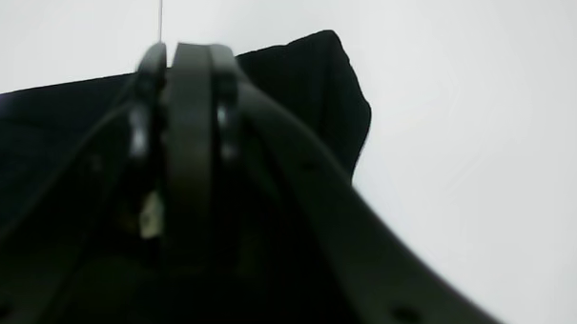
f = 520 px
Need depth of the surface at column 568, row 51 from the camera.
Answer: 26.3 centimetres
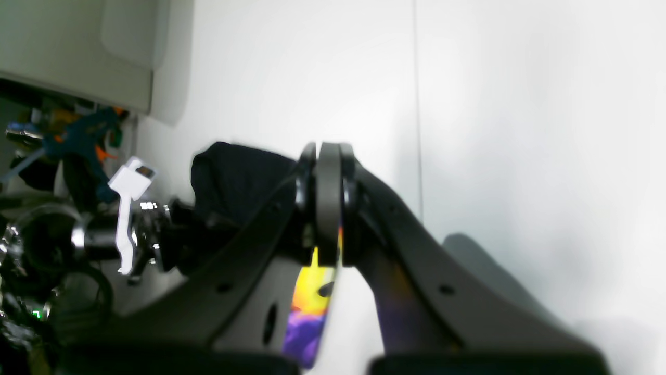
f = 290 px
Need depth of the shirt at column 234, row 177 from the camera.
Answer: 39.2 centimetres
